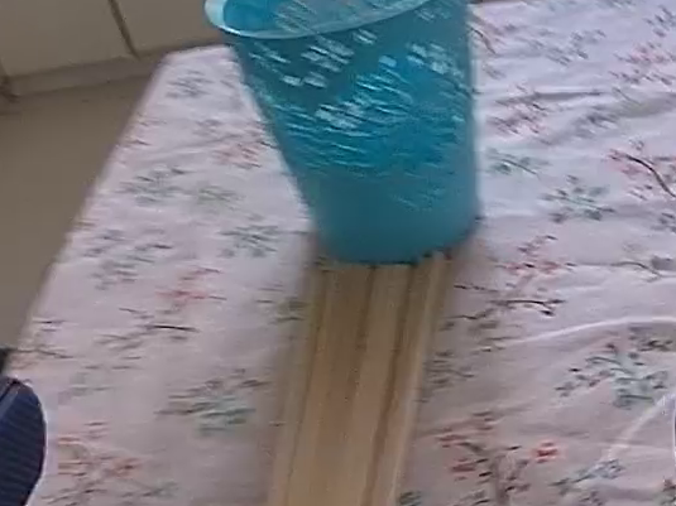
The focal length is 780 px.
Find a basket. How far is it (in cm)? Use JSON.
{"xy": [344, 32], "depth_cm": 33.8}
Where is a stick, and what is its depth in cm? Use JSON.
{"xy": [413, 346], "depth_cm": 38.1}
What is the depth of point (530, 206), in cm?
44.7
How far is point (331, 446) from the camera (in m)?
0.34
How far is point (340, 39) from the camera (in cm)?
34.0
